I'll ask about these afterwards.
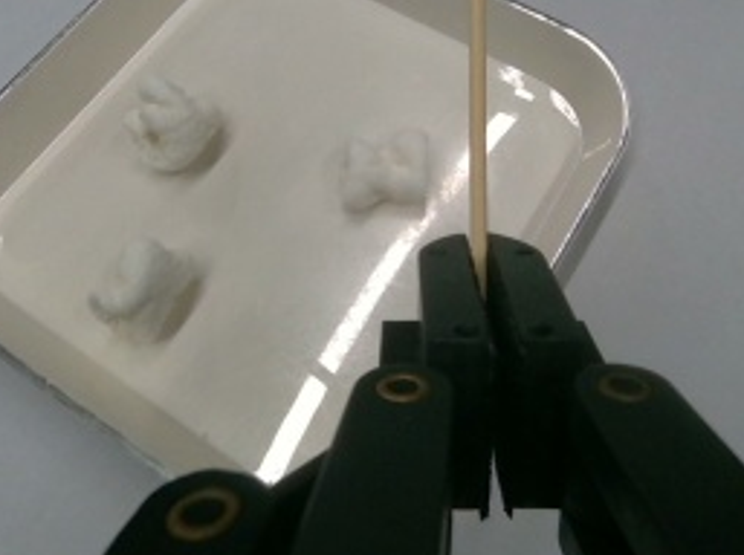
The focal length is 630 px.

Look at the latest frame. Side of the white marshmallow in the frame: left.
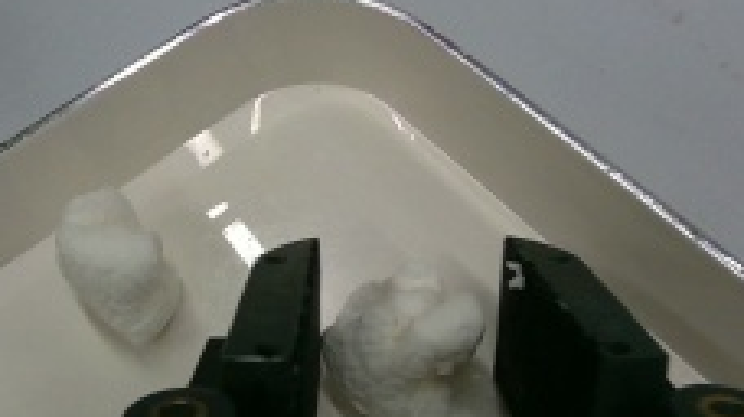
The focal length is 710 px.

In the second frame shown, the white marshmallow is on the left.
